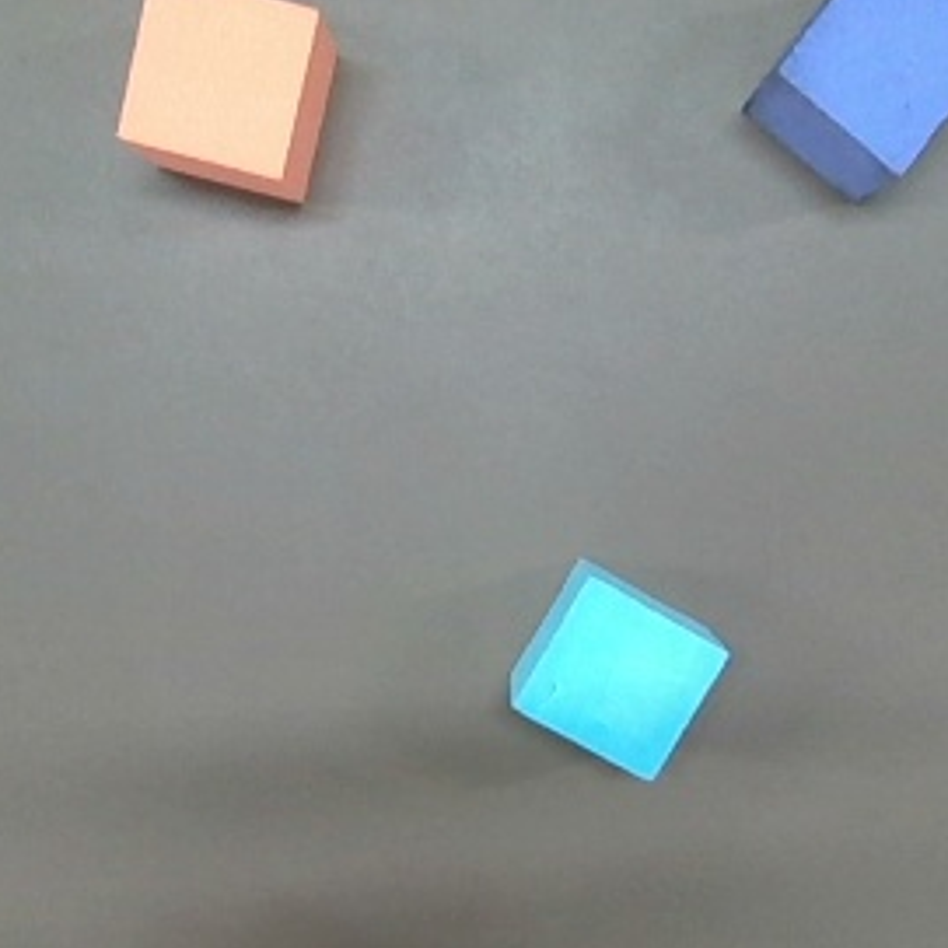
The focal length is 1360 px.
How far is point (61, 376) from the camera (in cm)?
55.0
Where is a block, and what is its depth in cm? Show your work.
Pixel: (886, 61)
Edges: (809, 21), (940, 126)
Span in the image = √((940 - 809)² + (126 - 21)²) = 168 px
True span ≈ 5.9 cm
Distance from the camera = focal length · true span / span in the image = 1360 · 5.9 / 168 = 47.8 cm
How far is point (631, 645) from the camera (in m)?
0.51
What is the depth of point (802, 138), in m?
0.52
